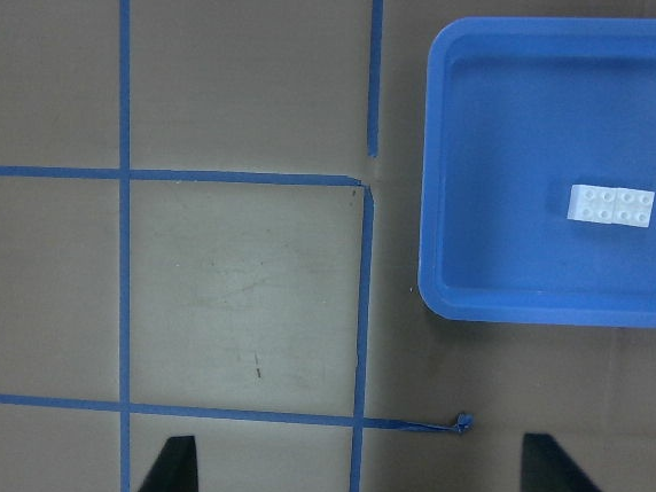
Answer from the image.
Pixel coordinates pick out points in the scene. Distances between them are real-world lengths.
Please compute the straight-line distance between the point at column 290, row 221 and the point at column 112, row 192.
18.1 cm.

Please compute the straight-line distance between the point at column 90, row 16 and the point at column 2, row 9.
9.0 cm.

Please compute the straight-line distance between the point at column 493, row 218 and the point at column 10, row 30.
50.5 cm.

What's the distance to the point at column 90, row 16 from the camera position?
51.2 cm.

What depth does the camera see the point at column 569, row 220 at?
50.0 cm.

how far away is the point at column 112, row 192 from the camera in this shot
52.7 cm.

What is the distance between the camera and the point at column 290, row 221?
51.9 cm.

